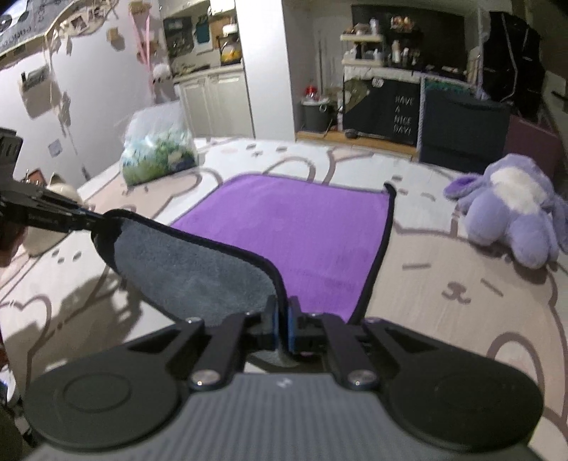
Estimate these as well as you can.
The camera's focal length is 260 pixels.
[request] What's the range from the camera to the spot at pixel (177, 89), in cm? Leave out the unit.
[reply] 242.8
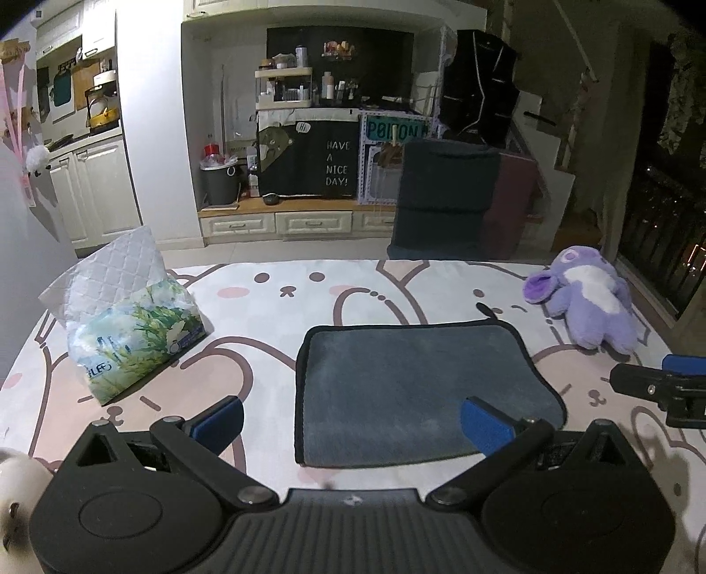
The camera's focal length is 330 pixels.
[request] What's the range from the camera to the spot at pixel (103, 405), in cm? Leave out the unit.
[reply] 31.0
